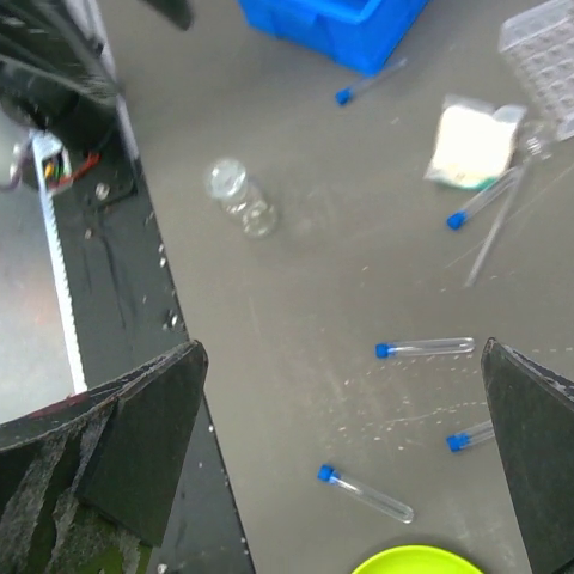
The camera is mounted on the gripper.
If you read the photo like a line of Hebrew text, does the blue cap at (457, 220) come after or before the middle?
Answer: before
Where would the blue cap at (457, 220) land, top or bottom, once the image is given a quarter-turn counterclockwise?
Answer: top
